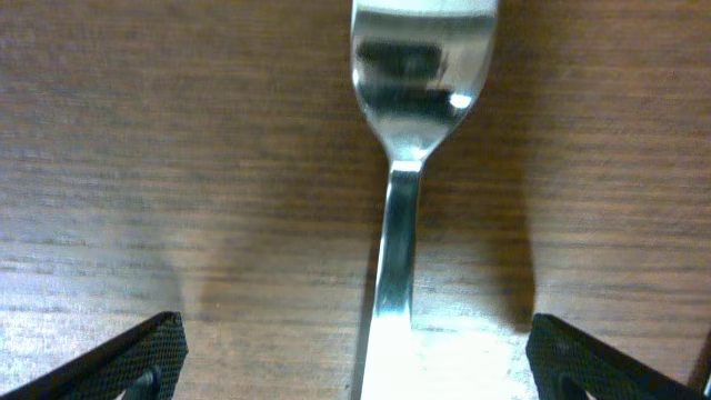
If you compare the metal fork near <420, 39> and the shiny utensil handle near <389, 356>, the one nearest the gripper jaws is the shiny utensil handle.
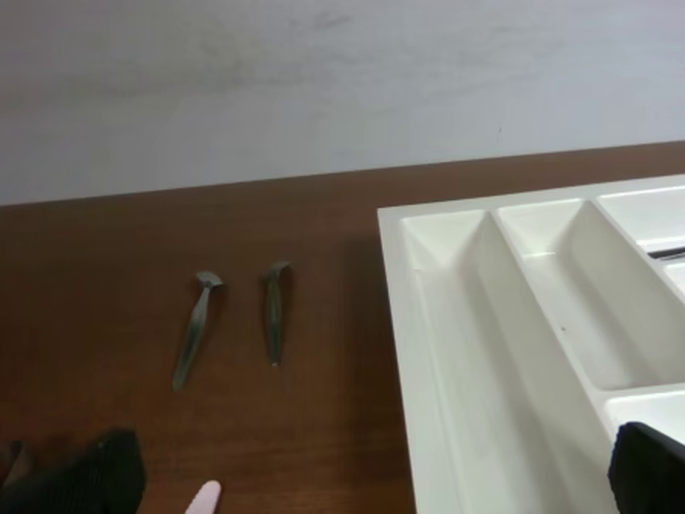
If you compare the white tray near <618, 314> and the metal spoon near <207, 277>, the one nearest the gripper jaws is the white tray.
